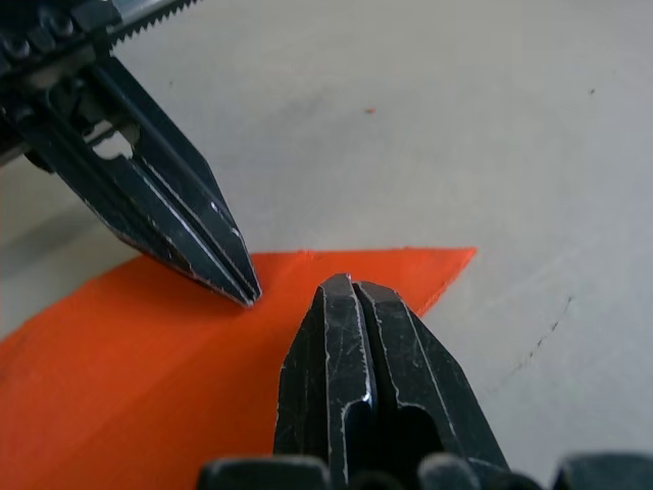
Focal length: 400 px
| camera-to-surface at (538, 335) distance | 11cm. |
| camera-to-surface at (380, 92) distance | 18cm. |
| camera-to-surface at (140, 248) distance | 11cm. |
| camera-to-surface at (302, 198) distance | 15cm. |
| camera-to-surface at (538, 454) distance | 10cm. |
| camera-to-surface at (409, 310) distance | 8cm. |
